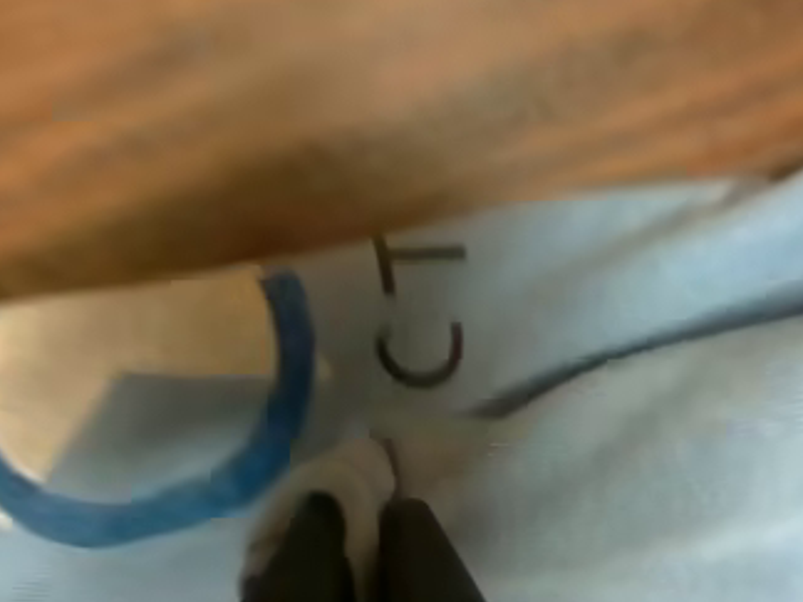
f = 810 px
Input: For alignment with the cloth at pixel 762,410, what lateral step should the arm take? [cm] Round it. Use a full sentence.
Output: I need to move sideways to line up with the cloth at pixel 762,410, and the move is 6 cm to the right.
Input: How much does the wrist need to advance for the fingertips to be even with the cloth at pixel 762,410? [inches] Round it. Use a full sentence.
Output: Moving straight along its axis, the tool tip reaches the level of the cloth at pixel 762,410 after 1 in.
